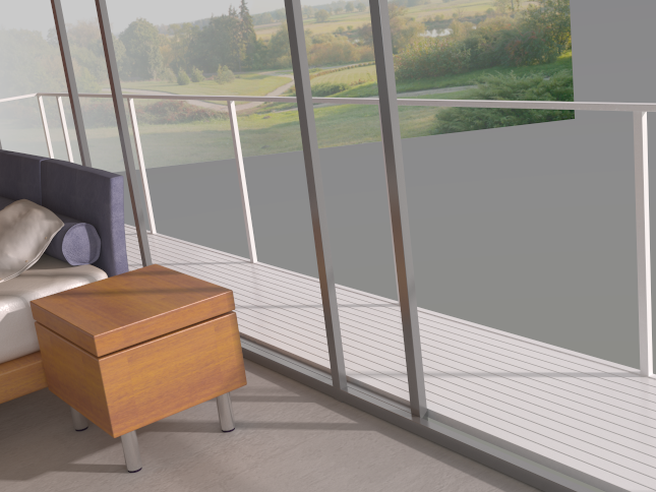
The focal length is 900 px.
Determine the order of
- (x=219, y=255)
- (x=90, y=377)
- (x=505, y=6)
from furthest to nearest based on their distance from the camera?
(x=505, y=6) > (x=219, y=255) > (x=90, y=377)

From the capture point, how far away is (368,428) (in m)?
3.38

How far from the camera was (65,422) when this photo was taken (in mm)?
3738

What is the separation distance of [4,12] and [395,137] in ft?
75.2

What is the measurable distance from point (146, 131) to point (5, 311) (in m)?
21.2

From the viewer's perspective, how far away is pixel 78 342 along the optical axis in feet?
10.4

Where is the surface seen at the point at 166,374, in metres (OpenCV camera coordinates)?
(-0.58, 0.46, 3.23)

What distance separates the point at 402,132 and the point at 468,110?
1814 millimetres

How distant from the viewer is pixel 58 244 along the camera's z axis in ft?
12.9

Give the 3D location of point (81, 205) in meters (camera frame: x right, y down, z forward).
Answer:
(-1.13, -0.18, 4.11)

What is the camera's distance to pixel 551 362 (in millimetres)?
3584

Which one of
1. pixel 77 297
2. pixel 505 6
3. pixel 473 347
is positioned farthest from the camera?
pixel 505 6

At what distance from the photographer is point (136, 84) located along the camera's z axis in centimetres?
2387

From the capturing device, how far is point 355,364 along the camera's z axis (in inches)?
149

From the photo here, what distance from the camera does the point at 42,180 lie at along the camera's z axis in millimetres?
4492

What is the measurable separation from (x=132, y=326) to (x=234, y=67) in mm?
21229

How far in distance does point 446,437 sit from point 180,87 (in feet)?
71.2

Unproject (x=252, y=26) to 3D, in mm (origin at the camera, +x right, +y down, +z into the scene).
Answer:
(-1957, -5688, 23380)

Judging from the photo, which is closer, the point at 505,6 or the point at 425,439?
the point at 425,439

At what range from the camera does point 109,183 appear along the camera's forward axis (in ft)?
12.7

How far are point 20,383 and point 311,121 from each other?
1.57 meters

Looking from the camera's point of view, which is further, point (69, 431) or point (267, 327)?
point (267, 327)

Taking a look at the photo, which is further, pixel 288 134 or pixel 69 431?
pixel 288 134
